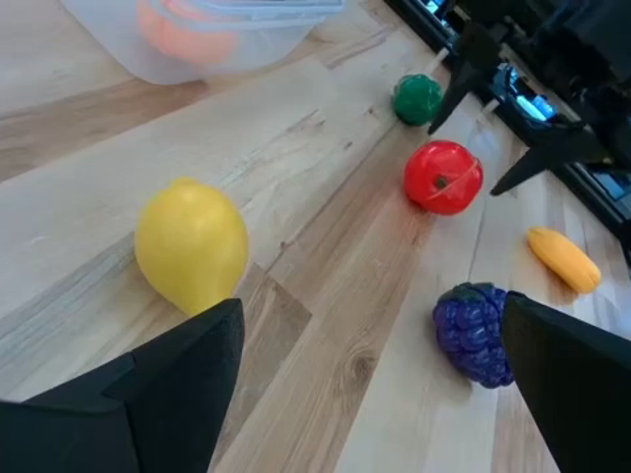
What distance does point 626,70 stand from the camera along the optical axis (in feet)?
0.81

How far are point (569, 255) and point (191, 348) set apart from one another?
0.43 meters

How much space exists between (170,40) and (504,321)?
0.20 m

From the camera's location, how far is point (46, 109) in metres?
0.20

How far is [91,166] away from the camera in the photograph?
0.632 feet

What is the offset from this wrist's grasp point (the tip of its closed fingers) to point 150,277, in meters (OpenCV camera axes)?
(-0.075, -0.005, 0.050)

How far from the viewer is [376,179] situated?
1.087ft

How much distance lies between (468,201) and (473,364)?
0.14 metres

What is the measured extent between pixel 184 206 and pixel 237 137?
0.12 m

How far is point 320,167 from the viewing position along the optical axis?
296mm

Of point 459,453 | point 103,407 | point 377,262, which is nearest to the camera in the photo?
point 103,407

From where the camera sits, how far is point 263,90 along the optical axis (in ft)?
1.01

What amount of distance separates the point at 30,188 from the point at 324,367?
0.481 ft

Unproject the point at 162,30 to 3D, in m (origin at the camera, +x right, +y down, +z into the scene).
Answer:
(-0.073, -0.098, 0.205)

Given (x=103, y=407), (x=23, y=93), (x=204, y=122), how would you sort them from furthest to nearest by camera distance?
(x=204, y=122), (x=23, y=93), (x=103, y=407)

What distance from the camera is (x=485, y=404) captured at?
0.26 m

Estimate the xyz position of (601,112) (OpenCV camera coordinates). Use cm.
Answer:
(21.4, -9.3, 31.0)

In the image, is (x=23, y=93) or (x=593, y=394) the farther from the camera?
(x=23, y=93)

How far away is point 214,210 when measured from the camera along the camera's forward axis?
6.47 inches

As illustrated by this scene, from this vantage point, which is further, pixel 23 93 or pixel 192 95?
pixel 192 95

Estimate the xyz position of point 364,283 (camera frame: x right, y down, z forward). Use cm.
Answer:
(3.0, 2.8, 25.5)

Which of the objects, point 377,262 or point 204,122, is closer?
point 204,122

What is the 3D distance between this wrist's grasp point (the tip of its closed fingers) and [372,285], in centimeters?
15.0

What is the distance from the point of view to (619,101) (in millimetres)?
300

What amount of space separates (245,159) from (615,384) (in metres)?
0.22

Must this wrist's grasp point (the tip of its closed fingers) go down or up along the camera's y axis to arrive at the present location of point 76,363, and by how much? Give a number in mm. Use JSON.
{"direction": "down", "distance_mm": 23}

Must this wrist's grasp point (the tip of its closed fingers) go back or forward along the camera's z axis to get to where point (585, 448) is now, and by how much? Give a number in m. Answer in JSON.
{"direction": "back", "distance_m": 0.036}
